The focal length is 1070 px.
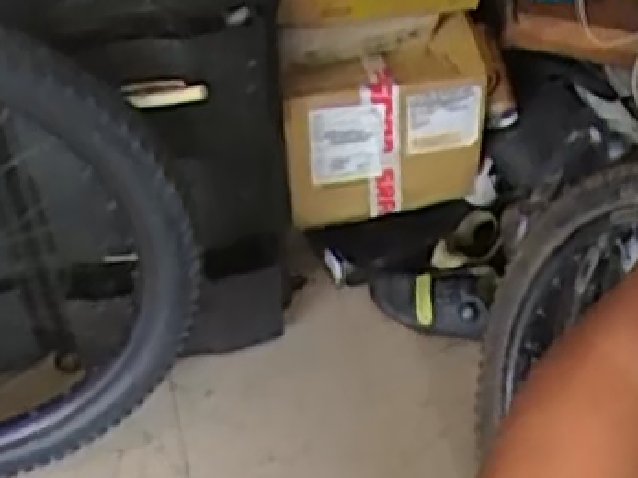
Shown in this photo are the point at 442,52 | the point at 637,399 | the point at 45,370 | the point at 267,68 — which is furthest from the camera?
the point at 45,370

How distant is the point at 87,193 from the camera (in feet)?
4.19

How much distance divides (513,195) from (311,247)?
33.9cm

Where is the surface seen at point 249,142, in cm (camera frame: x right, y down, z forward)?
(-8.8, -12.4, 137.8)

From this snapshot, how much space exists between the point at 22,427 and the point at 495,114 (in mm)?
752

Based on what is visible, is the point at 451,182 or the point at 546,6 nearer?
the point at 546,6

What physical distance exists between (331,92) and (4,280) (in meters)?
0.47

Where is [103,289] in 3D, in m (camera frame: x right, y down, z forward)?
(-0.282, 0.067, 1.442)

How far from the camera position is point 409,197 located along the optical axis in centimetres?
154.8

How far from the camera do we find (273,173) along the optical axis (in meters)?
1.47

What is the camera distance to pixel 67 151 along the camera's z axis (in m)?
1.21

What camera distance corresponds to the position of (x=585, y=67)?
4.856ft

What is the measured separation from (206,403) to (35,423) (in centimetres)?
24.5

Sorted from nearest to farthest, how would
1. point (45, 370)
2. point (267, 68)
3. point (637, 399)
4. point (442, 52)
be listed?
1. point (637, 399)
2. point (267, 68)
3. point (442, 52)
4. point (45, 370)

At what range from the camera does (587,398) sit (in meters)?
0.42

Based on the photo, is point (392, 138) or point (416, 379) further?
point (416, 379)

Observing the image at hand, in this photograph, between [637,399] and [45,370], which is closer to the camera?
[637,399]

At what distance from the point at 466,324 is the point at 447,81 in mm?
372

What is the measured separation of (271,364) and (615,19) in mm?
701

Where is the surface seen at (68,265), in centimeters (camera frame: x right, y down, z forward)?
(-31.7, 3.4, 139.8)

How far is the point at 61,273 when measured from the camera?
1.40 meters

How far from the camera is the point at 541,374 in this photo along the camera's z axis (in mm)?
439

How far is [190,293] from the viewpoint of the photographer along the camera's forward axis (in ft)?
4.21
